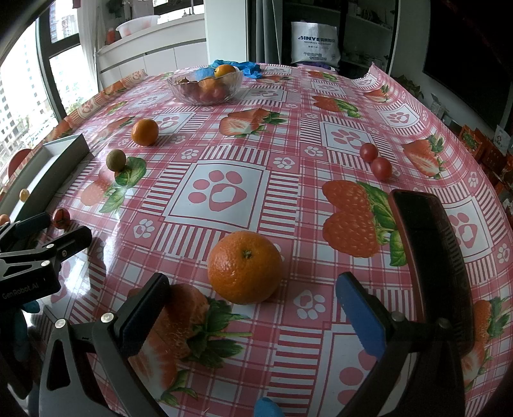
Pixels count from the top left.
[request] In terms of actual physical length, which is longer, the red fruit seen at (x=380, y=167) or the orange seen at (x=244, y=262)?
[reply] orange
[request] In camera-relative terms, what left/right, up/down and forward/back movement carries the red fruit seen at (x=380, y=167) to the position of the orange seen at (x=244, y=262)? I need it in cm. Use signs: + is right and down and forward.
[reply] (-12.6, 7.0, -6.5)
